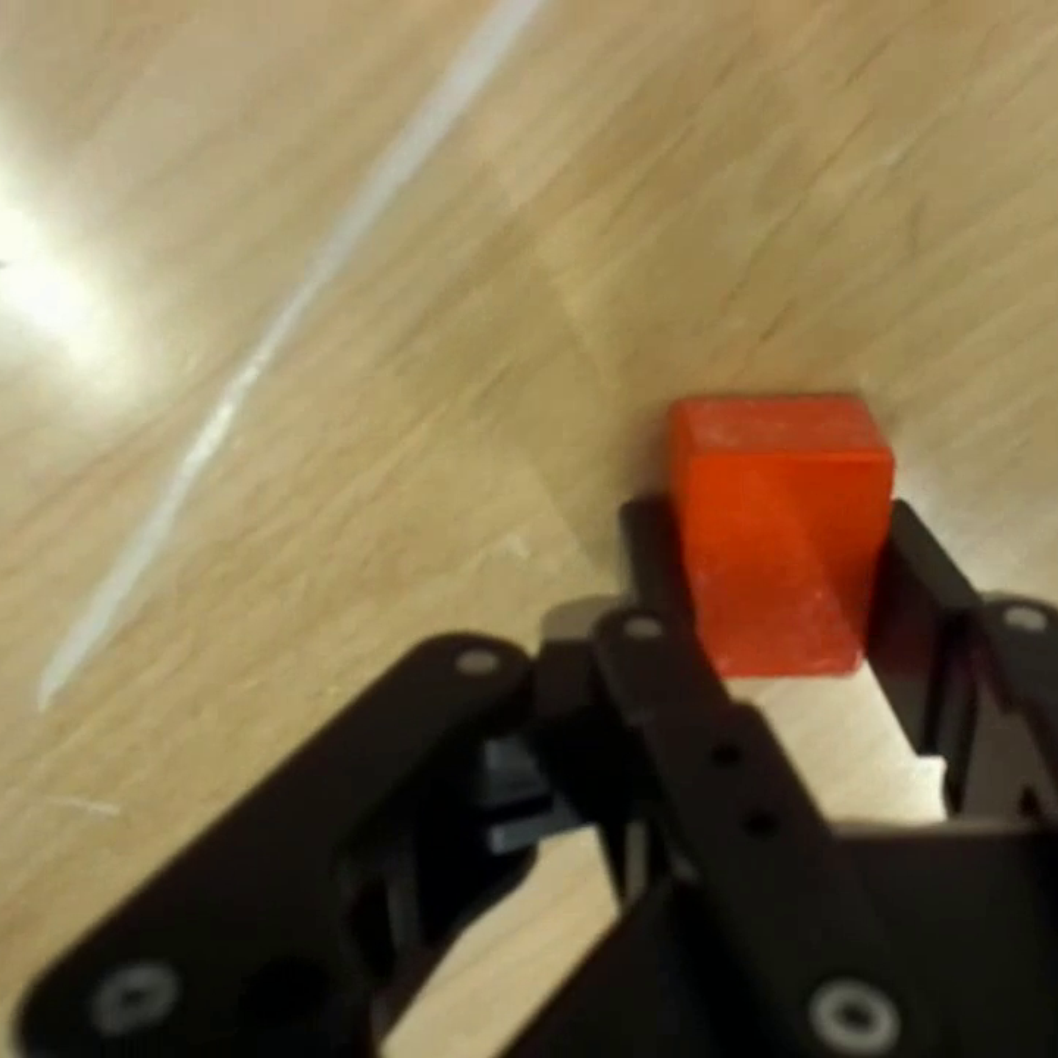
### What length does the red-orange block have?
1) 0.009m
2) 0.040m
3) 0.083m
4) 0.020m
2) 0.040m

### Find the true width of the red-orange block.
1) 0.028m
2) 0.008m
3) 0.051m
4) 0.015m
1) 0.028m

### What's the z-distance of the red-orange block from the camera?
1) 0.321m
2) 0.146m
3) 0.067m
4) 0.702m
2) 0.146m

